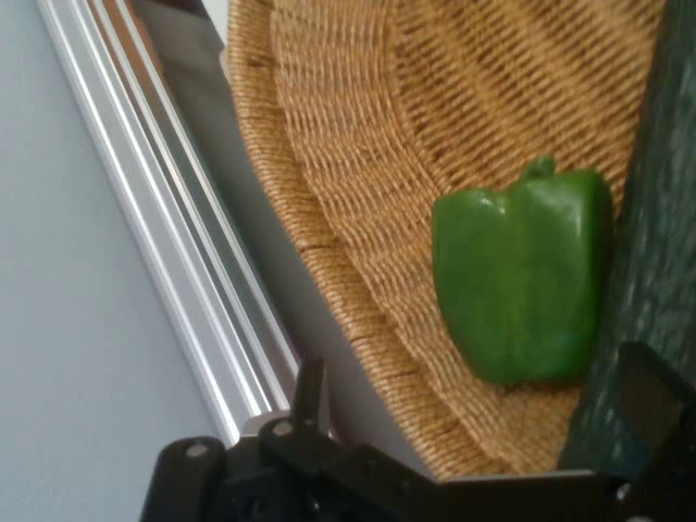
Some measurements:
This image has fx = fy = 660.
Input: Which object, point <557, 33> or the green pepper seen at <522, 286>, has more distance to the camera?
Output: Point <557, 33>.
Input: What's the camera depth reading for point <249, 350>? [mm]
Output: 522 mm.
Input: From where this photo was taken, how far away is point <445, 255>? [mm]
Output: 239 mm.
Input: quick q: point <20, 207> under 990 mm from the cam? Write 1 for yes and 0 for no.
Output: 1
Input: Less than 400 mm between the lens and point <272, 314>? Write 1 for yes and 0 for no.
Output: 0
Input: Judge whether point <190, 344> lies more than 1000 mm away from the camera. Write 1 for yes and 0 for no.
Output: 0
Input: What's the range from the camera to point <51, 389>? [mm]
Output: 494 mm.
